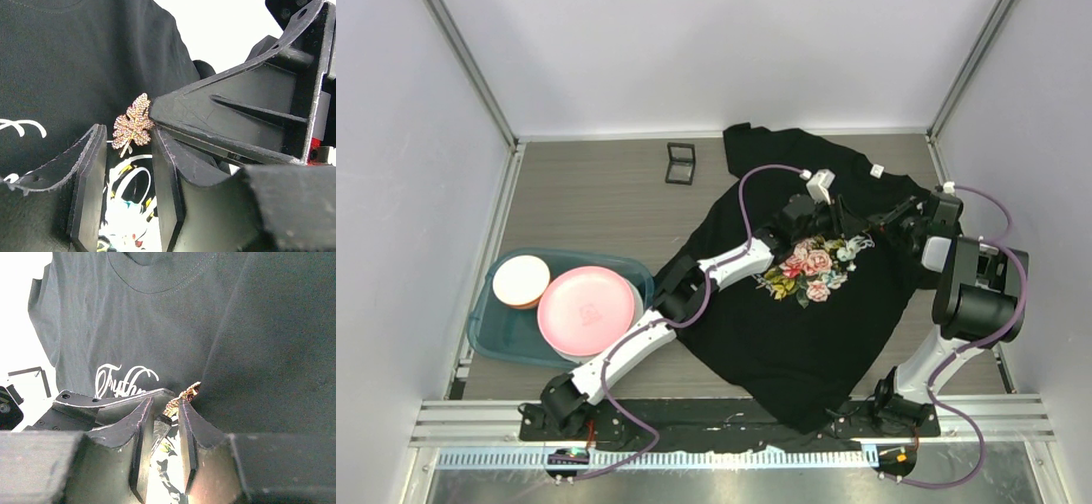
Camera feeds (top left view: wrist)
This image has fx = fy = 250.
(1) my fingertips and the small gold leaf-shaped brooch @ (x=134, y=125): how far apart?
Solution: 0.7 inches
